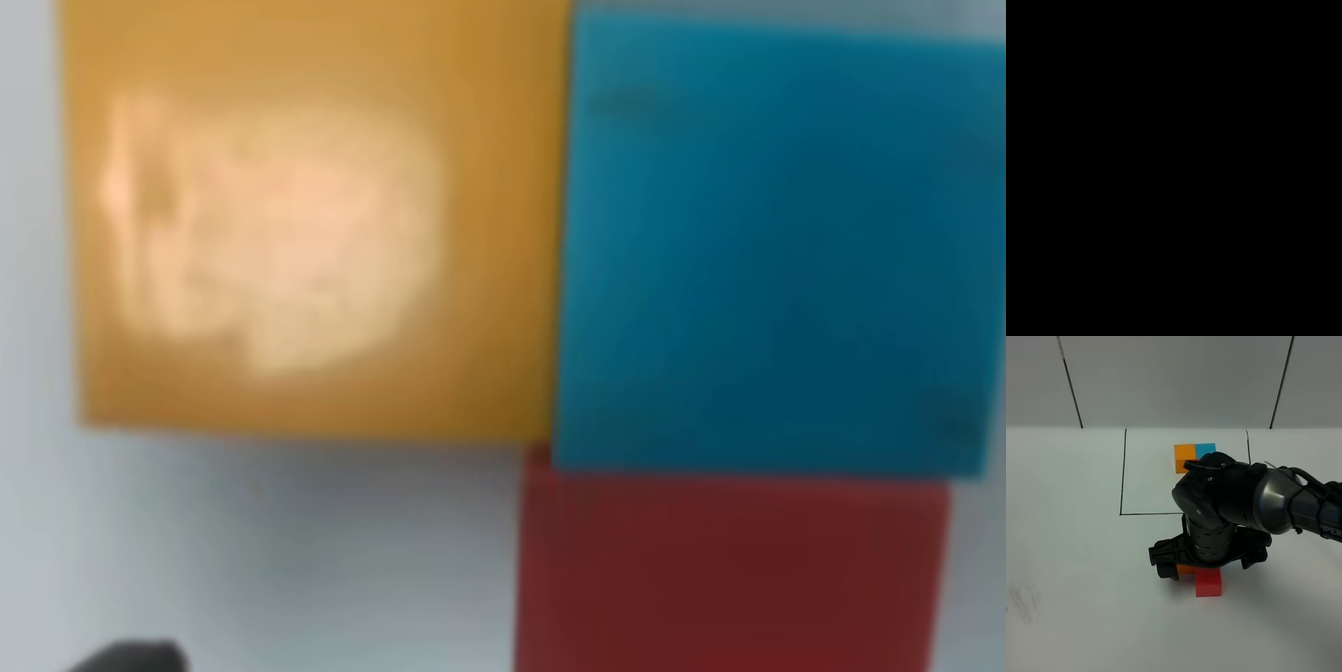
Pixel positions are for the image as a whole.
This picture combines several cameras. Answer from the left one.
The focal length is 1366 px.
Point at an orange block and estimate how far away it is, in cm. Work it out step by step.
Pixel: (312, 192)
Edges: (67, 182), (560, 204)
Span in pixels = sqrt((560 - 67)**2 + (204 - 182)**2) = 493 px
Actual span ~ 4.2 cm
Distance = focal length * actual span / span in pixels = 1366 * 4.2 / 493 = 11.6 cm
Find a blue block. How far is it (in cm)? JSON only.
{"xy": [788, 249], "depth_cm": 12.2}
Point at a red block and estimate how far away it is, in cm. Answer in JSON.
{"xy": [720, 659], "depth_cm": 13.5}
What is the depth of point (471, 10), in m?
0.119
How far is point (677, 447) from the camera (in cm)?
12.7
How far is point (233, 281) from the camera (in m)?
0.122
